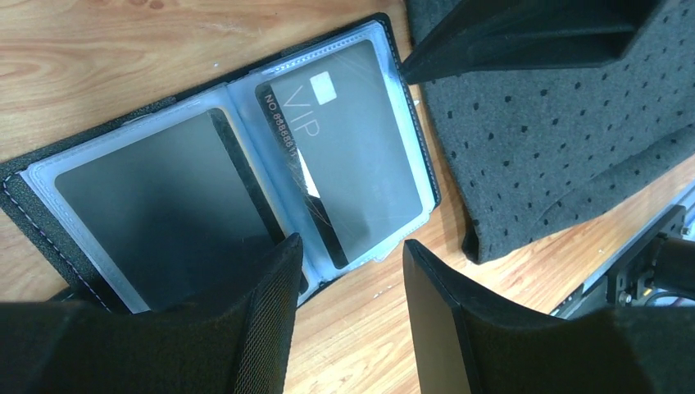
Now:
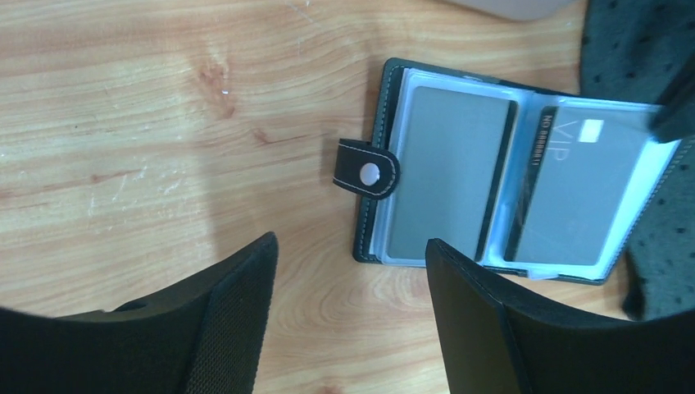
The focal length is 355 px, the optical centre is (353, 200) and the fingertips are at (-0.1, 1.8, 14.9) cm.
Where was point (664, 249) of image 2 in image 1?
[493, 184]
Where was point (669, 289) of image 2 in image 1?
[498, 224]
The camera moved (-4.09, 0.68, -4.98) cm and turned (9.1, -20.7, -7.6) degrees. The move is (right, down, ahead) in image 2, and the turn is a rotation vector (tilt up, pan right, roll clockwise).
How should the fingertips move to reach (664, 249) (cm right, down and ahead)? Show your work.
Match in image 1: (493, 184)
Lens distortion: small
Without the rotation = (493, 184) rotated by (-9.1, 20.7, 7.6) degrees = (675, 278)
Disparity in y = 278 − 249 = 29 px
Pixels from centre = 278 − 200 = 78 px
Depth = (focal length × move down − pixels from centre × move ahead) / disparity = (355 × 0.68 − 78 × (-4.98)) / 29 = (241.4 − (-388.44)) / 29 = 629.84 / 29 = 21.7 cm
Right of the camera ≈ 19.3 cm
Down from the camera ≈ 3.1 cm
From the fingertips = (right, down, depth) − fingertips = (19.3, 3.1, 21.7) − (-0.1, 1.8, 14.9) = (19.4, 1.3, 6.8) cm
Between the fingers? no
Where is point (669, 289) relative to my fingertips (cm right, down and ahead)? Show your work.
Match in image 1: (498, 224)
Lens distortion: small
Without the rotation = (498, 224) rotated by (-9.1, 20.7, 7.6) degrees = (681, 332)
Disparity in y = 332 − 289 = 43 px
Pixels from centre = 332 − 200 = 132 px
Depth = (focal length × move down − pixels from centre × move ahead) / disparity = (355 × 0.68 − 132 × (-4.98)) / 43 = (241.4 − (-657.36)) / 43 = 898.76 / 43 = 20.9 cm
Right of the camera ≈ 18.9 cm
Down from the camera ≈ 5.3 cm
From the fingertips = (right, down, depth) − fingertips = (18.9, 5.3, 20.9) − (-0.1, 1.8, 14.9) = (19.0, 3.5, 6.0) cm
Between the fingers? no
